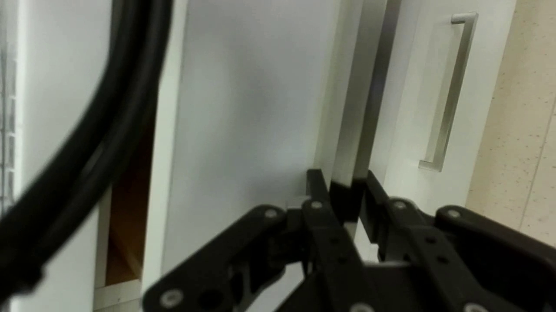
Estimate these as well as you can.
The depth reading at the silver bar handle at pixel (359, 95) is 16 centimetres.
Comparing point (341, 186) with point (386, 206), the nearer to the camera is point (386, 206).
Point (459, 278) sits 8 centimetres from the camera.
